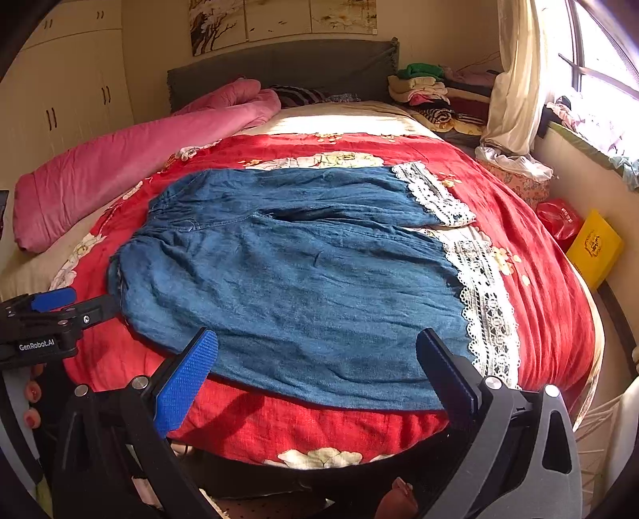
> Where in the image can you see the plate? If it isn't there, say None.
None
> Can you tell how far the pink quilt at (x=132, y=160) is from the camera (millimetres)? If it isn't there, say None.
533
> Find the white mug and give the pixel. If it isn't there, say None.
None
